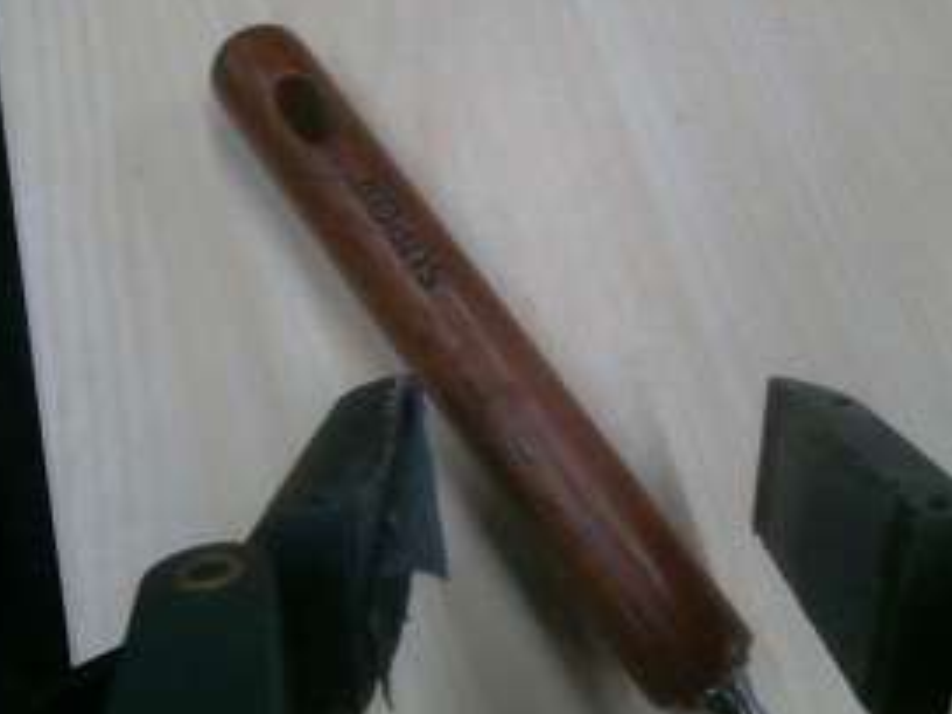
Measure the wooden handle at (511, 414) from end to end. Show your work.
Actual span ≈ 12.4 cm
Endpoints: (230, 39), (715, 685)
Span in pixels = √((715 - 230)² + (685 - 39)²) = 808 px
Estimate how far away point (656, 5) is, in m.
0.155
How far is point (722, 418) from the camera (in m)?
0.132
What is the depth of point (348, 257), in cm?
11.8
